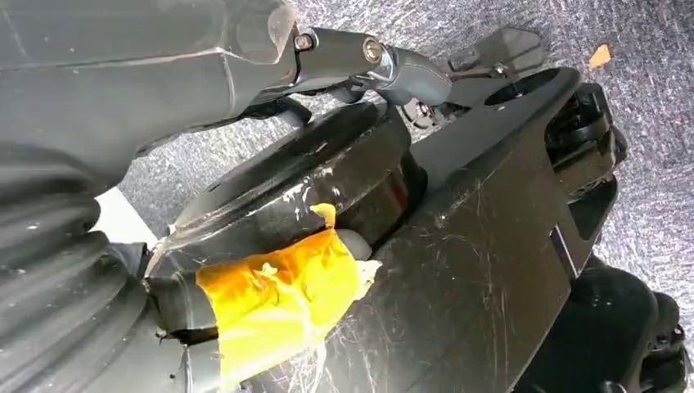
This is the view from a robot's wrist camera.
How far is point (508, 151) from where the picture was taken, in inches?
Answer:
Approx. 6.1 in.
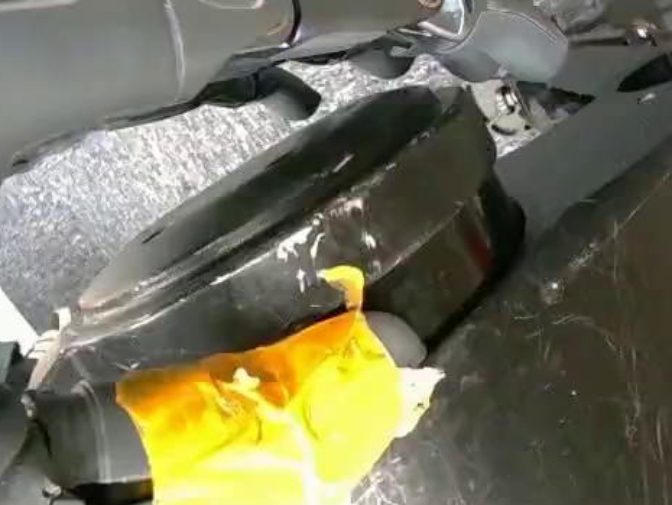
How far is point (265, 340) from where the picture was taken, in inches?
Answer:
Approx. 4.5 in.
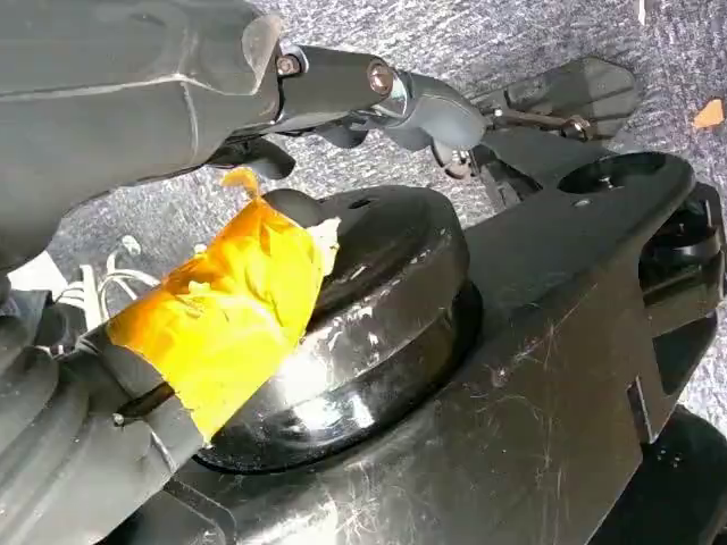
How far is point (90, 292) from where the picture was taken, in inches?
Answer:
Approx. 35.5 in.
